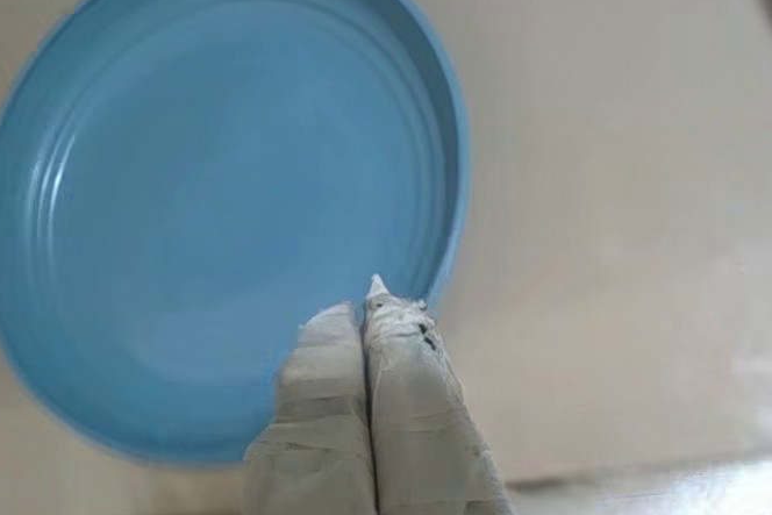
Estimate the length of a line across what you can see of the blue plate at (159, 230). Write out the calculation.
Real size ≈ 19.7 cm
Endpoints: (7, 354), (421, 17)
Apparent size = sqrt((421 - 7)^2 + (354 - 17)^2) = 534 px
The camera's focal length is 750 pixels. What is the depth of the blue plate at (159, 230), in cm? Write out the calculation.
Distance = focal length * real size / apparent size = 750 * 19.7 / 534 = 27.7 cm
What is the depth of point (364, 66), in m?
0.28
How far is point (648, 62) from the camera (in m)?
0.25
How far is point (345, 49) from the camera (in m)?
0.28
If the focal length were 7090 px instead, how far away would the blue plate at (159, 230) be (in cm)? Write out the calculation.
Distance = focal length * real size / apparent size = 7090 * 19.7 / 534 = 261.6 cm
